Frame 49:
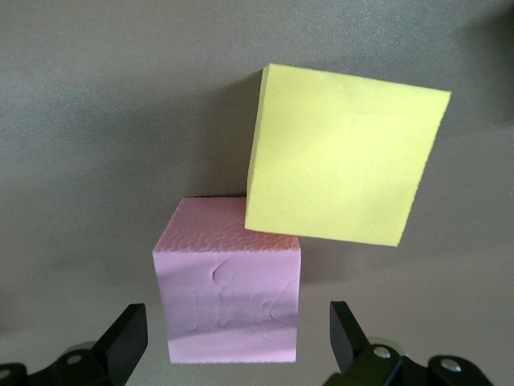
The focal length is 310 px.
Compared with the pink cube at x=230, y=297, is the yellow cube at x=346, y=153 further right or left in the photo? right
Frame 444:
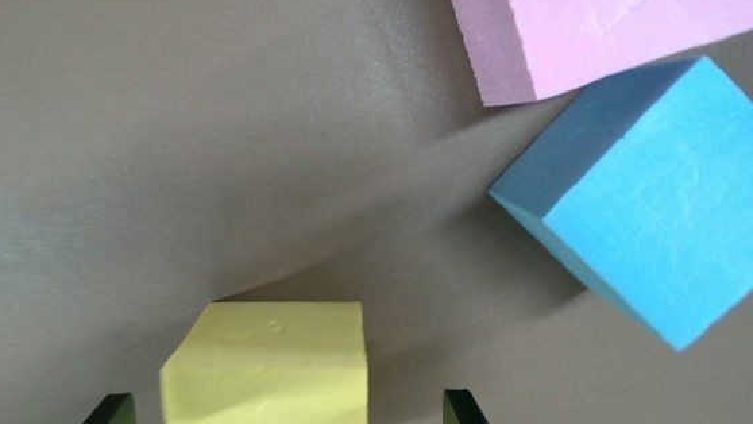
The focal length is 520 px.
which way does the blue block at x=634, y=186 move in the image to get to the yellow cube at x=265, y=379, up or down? down
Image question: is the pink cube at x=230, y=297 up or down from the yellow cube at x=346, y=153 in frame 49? down
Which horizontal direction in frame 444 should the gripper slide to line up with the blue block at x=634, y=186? right
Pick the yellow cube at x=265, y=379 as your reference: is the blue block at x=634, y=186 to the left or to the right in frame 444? right
